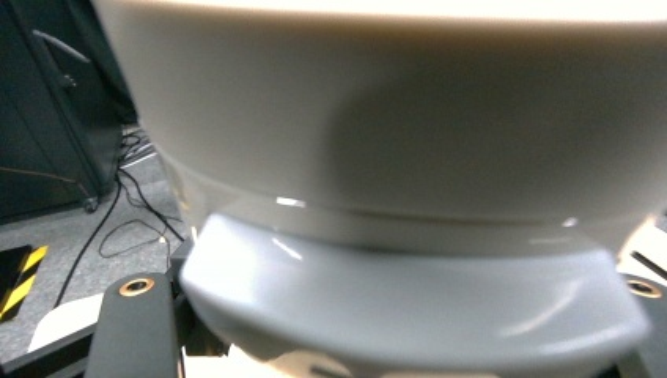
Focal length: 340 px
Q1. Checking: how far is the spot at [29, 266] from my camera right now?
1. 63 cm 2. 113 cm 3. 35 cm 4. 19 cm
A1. 2

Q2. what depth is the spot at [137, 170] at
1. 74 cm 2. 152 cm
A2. 2

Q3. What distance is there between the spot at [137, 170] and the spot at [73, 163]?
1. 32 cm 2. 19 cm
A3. 1

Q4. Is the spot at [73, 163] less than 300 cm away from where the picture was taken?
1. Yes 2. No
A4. 1

